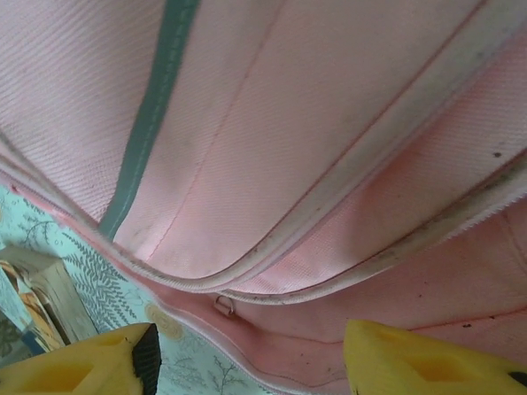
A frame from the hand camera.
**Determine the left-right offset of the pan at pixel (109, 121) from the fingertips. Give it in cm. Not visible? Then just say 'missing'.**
missing

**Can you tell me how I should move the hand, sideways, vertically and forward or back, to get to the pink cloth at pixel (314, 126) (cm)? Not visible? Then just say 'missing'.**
The move is 1.6 cm to the right, 5.3 cm up and 1.7 cm forward.

